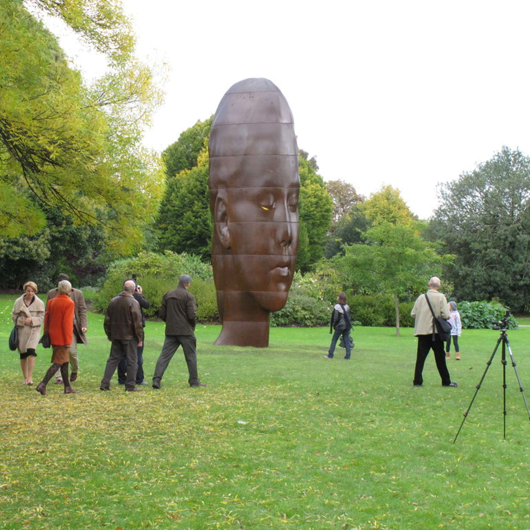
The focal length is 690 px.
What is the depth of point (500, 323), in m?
7.48
